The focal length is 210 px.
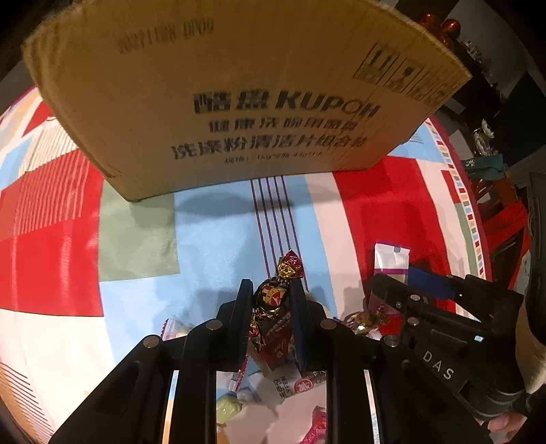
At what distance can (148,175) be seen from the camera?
0.377 feet

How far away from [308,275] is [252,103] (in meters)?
0.124

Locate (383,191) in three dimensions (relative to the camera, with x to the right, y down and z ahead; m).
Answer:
(0.122, -0.044, 0.199)

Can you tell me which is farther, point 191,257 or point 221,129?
point 191,257

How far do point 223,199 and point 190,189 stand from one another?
0.094ft

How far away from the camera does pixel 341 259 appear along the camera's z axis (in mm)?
167

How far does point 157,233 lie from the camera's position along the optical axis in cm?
14.2

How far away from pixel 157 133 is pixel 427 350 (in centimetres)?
16.0

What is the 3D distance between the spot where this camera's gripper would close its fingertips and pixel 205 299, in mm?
48

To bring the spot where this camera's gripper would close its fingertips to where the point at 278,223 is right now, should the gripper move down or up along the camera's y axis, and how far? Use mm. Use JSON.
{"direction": "up", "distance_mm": 42}

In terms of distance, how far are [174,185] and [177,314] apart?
9.3cm

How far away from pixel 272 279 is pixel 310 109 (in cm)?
10.0

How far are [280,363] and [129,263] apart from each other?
5.16 inches

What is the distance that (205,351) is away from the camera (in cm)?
6.3

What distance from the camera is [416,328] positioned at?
2.96 inches

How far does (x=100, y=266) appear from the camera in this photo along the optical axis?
0.409ft

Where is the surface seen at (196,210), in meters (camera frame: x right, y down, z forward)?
(-0.056, -0.017, 0.153)

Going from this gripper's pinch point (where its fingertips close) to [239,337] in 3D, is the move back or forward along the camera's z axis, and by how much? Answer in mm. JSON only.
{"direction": "back", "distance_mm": 55}

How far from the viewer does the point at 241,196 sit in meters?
0.164

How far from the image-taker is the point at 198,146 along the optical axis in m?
0.105

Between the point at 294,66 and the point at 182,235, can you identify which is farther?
the point at 182,235

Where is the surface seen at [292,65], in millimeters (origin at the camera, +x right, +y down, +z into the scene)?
(9, -67, 64)

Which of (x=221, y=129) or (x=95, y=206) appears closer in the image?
(x=221, y=129)

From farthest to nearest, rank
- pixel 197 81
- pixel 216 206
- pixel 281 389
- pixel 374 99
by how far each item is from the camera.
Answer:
pixel 216 206
pixel 281 389
pixel 374 99
pixel 197 81

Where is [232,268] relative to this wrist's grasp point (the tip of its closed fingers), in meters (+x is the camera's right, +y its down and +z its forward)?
(-0.027, -0.009, 0.018)

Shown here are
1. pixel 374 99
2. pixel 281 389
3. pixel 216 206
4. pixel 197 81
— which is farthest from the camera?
pixel 216 206

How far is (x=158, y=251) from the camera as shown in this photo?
0.140 m
